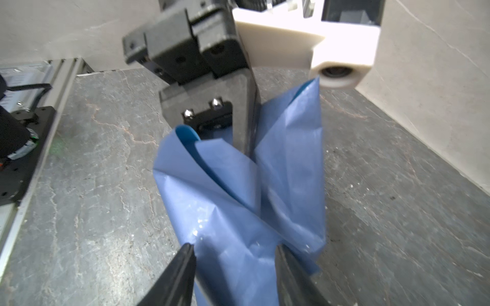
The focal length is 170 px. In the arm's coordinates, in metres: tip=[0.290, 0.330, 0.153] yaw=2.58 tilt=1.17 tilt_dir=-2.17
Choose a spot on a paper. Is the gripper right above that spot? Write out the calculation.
Paper: pixel (239, 212)
Where the gripper would land: (237, 251)
Error right in the picture ≈ -0.001 m
Error up in the picture ≈ 0.013 m
Picture right, in the arm's axes = (cos(yaw), sin(yaw)) = (cos(2.58), sin(2.58)) = (-0.846, 0.533)
Picture up, in the arm's axes = (-sin(yaw), cos(yaw)) = (-0.533, -0.846)
Move = error right * picture right + error up * picture up = -0.001 * (-0.846, 0.533) + 0.013 * (-0.533, -0.846) = (-0.006, -0.012) m
Goal = tip + move = (0.290, 0.330) + (-0.006, -0.012) = (0.284, 0.318) m
Length of the move = sqrt((-0.006)^2 + (-0.012)^2) = 0.013 m
Lined up (within 0.02 m)? 0.013 < 0.02, so yes
